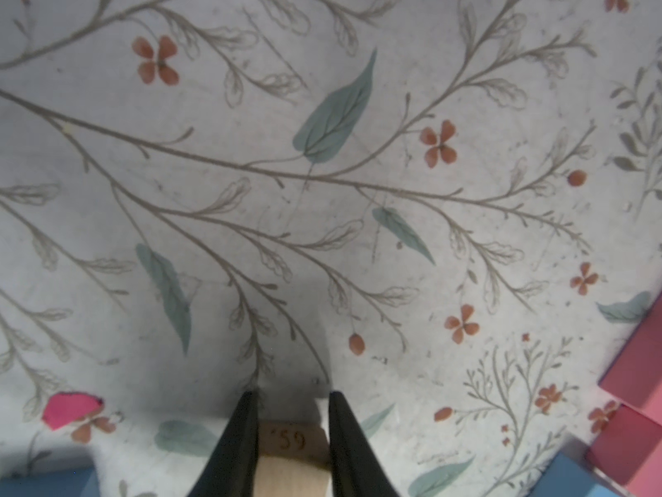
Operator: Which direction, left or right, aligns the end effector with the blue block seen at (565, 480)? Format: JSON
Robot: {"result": "right"}
